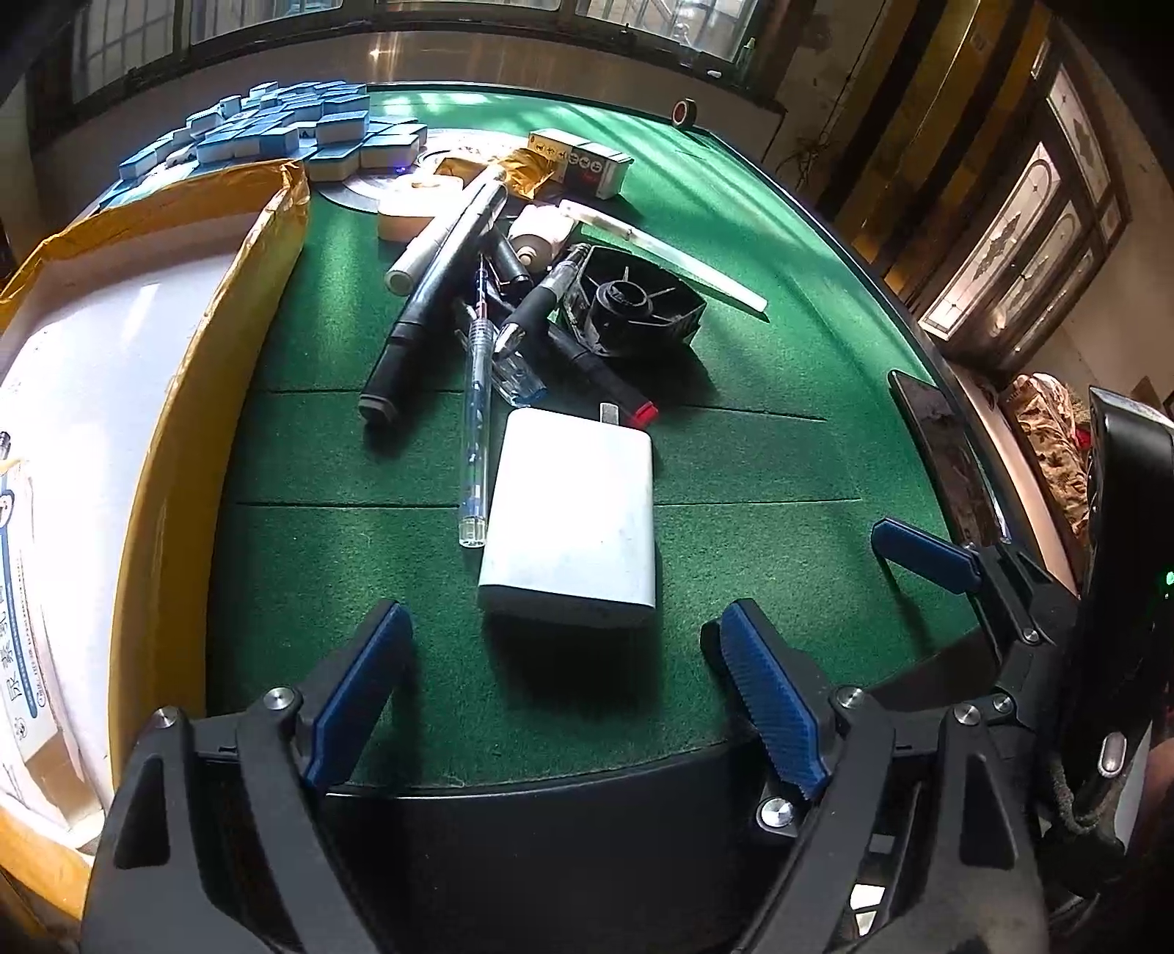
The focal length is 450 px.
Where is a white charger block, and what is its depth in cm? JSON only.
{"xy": [577, 522], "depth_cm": 11.7}
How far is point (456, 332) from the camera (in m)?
0.17
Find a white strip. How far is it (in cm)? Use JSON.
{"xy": [676, 257], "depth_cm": 24.5}
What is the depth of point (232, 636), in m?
0.10
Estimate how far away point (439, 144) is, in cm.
31.0
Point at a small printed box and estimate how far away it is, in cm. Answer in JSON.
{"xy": [580, 162], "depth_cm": 27.3}
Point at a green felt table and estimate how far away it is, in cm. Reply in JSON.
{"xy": [771, 456], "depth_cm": 18.5}
